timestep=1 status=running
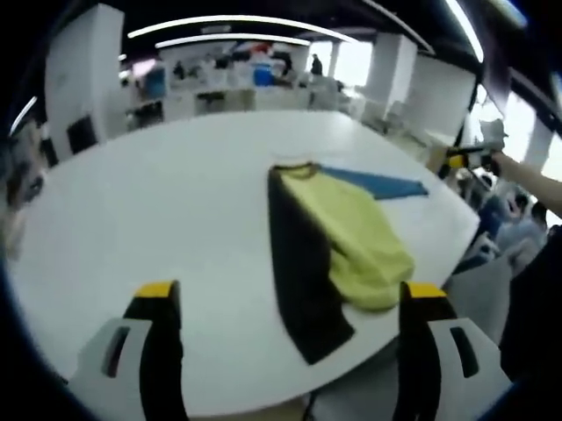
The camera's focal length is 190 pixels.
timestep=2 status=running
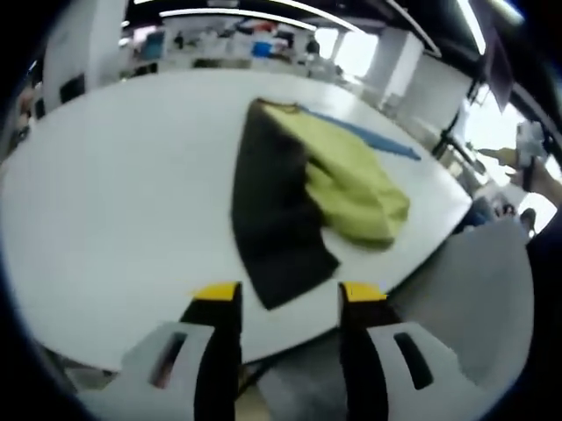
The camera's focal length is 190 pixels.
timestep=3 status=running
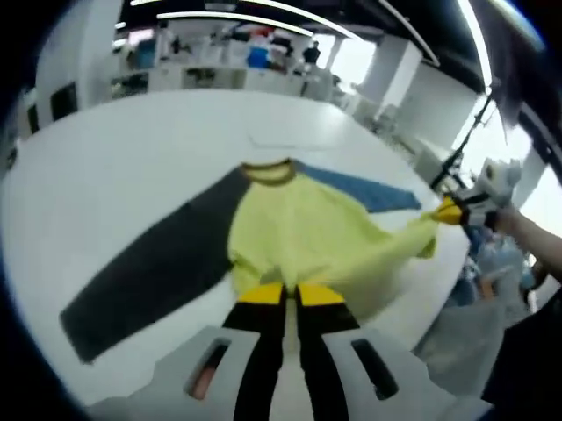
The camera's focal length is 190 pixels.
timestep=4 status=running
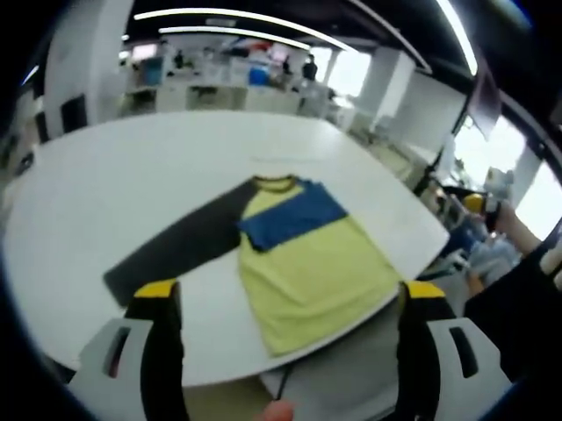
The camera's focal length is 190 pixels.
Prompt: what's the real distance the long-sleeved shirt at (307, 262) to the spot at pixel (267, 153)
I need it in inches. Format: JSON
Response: {"value_in": 18.2}

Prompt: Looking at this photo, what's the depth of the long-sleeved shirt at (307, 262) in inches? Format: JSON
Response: {"value_in": 14.9}

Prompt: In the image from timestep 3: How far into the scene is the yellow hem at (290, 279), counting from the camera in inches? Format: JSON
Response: {"value_in": 4.6}

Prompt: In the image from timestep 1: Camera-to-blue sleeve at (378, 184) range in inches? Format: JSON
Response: {"value_in": 21.5}

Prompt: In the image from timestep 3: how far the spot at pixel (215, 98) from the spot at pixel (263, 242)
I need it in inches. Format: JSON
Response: {"value_in": 27.7}

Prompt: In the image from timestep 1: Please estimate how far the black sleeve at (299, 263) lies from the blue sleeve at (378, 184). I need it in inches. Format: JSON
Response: {"value_in": 15.5}

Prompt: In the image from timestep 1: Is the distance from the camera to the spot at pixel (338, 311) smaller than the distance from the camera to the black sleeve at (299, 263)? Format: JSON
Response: {"value": true}

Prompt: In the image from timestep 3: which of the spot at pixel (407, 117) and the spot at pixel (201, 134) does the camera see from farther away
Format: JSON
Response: {"value": "spot at pixel (407, 117)"}

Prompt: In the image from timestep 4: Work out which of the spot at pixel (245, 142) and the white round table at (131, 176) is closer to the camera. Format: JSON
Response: {"value": "white round table at (131, 176)"}

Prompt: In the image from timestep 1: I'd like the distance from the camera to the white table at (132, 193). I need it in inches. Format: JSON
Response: {"value_in": 15.3}

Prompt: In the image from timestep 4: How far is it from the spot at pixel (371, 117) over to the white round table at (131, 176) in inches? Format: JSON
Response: {"value_in": 173.9}

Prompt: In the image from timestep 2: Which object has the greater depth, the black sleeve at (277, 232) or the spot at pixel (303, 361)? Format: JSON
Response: {"value": "black sleeve at (277, 232)"}

